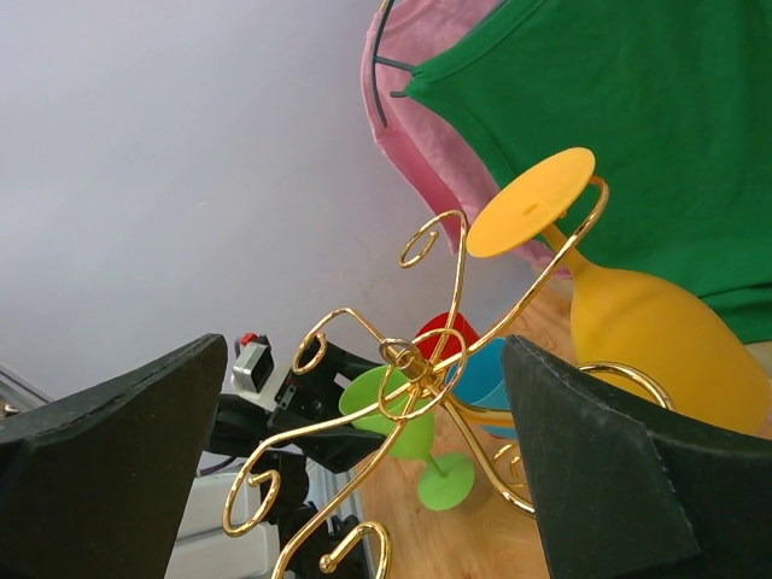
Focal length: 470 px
Only counting the approach direction, the green garment seen at <658, 85> is forward of the fingertip plane by 0.335 m.
I need to move sideways to line up with the green garment seen at <658, 85>, and the move is 0.259 m to the right.
